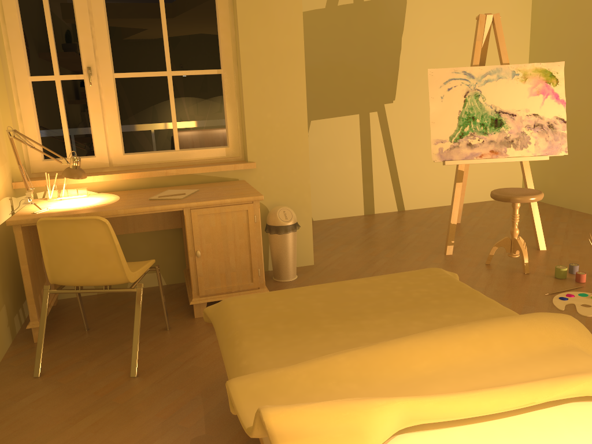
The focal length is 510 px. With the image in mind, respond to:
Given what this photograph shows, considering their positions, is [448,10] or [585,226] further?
[448,10]

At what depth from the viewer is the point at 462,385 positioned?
152 centimetres

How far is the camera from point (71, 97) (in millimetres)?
3442

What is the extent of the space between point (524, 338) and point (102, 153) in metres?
2.92

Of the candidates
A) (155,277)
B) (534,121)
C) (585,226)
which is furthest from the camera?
(585,226)

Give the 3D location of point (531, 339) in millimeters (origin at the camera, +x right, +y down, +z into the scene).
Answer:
(787, 392, 1717)

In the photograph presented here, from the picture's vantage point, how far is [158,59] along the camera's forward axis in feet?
11.6

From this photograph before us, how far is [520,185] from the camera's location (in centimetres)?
602

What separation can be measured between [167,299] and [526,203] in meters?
4.16

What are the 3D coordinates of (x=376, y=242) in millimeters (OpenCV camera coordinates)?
(710, 181, 4515)

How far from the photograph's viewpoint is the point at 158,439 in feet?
6.61

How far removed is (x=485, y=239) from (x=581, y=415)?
3181 millimetres

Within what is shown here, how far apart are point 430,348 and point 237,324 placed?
2.48ft

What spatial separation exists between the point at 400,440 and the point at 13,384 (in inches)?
78.7

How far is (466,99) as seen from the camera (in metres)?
3.97

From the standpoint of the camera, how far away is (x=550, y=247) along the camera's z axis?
162 inches

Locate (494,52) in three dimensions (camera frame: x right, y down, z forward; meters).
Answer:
(2.15, -1.84, 5.56)

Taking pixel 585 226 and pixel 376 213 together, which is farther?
pixel 376 213

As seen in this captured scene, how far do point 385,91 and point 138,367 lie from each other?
3863mm

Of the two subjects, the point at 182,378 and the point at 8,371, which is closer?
the point at 182,378

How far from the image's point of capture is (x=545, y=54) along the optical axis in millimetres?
5446

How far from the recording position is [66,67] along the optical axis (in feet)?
11.1

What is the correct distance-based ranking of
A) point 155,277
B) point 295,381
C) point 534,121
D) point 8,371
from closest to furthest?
point 295,381, point 8,371, point 155,277, point 534,121
